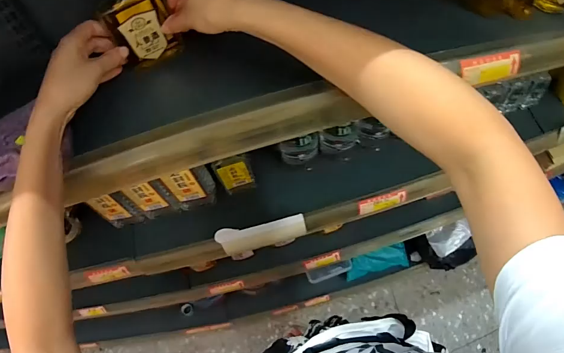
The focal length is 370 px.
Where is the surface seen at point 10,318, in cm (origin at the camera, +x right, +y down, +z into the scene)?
(-23.5, 12.7, 23.9)

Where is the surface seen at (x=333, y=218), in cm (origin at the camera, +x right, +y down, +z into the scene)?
(8.9, 7.3, 63.5)

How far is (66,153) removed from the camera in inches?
13.97

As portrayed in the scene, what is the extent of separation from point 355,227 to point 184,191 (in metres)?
0.478

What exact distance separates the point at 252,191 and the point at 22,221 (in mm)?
459

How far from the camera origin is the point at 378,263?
125.0cm

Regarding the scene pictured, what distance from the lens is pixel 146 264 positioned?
608 millimetres

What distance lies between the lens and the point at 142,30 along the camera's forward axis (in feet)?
1.161

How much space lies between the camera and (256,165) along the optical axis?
67.4 centimetres

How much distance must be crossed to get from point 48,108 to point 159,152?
0.392ft

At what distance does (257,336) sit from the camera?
53.22 inches

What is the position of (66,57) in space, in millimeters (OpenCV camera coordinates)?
(-206, -116, 298)

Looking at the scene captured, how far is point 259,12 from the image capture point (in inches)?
10.93

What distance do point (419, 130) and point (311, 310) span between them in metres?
1.227

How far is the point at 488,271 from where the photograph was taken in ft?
0.714

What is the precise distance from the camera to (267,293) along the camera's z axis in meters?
1.191

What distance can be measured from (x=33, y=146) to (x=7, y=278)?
12.2 cm
